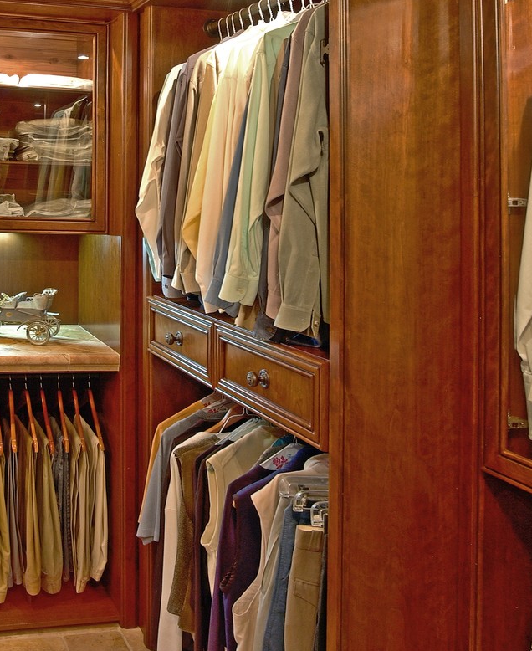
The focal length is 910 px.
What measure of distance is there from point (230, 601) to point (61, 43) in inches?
83.9

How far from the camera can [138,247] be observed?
332cm

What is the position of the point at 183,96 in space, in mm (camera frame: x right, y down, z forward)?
(-247, -686, 2715)

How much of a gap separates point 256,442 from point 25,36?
5.85 ft

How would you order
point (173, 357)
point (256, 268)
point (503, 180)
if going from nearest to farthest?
1. point (503, 180)
2. point (256, 268)
3. point (173, 357)

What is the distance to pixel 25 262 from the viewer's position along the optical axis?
3.98 meters

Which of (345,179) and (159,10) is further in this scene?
(159,10)

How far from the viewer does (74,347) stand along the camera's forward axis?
3507 millimetres

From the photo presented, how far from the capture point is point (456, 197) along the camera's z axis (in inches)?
73.8

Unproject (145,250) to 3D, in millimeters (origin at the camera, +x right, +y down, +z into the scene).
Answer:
(-422, -262, 3166)

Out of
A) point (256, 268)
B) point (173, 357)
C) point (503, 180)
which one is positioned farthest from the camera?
point (173, 357)

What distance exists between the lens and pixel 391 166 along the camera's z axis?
1.84m

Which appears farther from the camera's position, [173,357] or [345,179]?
[173,357]

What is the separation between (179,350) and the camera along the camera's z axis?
9.55ft

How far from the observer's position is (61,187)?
133 inches

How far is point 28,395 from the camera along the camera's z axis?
3.55 m

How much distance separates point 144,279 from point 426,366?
1.60 metres

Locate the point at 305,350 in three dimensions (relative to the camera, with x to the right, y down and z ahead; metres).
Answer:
(0.09, 0.06, 2.05)

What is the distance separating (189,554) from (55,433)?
3.38 ft

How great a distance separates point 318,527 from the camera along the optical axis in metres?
1.97

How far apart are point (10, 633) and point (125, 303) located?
1.30 metres

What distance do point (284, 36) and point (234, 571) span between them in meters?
1.32
